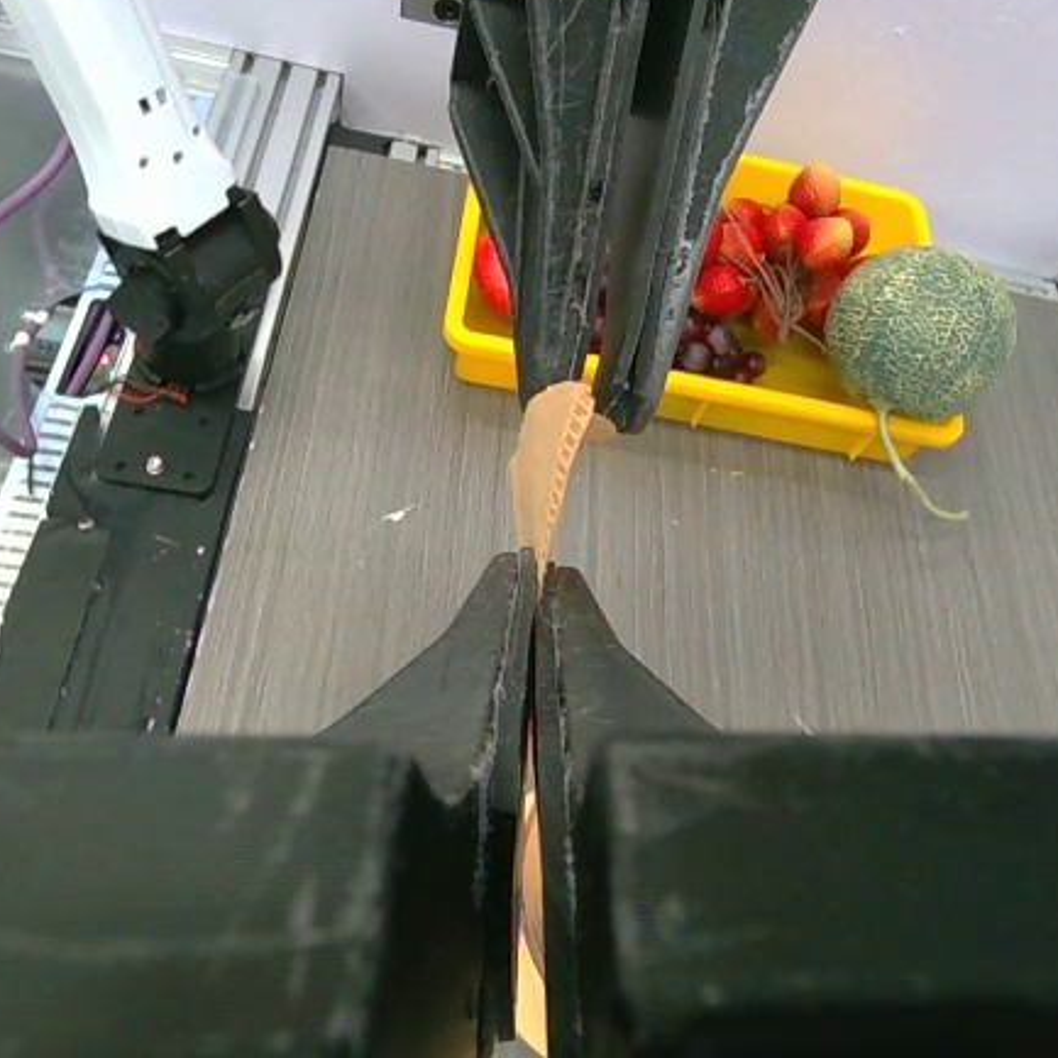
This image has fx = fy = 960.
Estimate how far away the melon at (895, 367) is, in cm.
61.2
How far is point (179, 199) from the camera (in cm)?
48.7
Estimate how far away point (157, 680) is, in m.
0.53
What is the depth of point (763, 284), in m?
0.65
